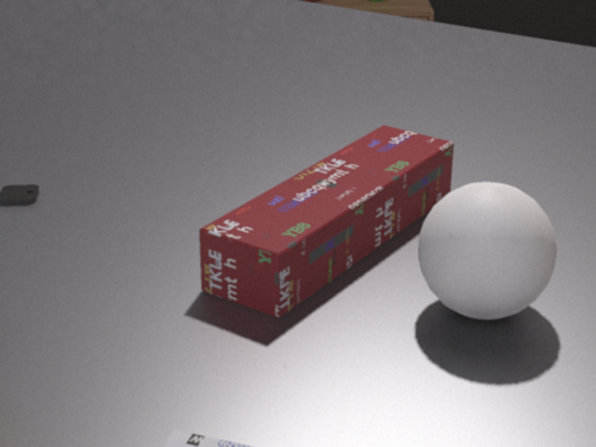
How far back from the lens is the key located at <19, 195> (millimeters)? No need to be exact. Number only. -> 681
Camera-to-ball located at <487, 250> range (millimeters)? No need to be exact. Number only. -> 521
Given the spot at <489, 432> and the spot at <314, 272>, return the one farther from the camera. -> spot at <314, 272>
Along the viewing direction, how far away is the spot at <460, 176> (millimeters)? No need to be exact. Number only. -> 719
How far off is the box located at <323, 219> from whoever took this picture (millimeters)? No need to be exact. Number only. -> 578
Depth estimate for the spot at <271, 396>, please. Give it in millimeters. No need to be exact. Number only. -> 500
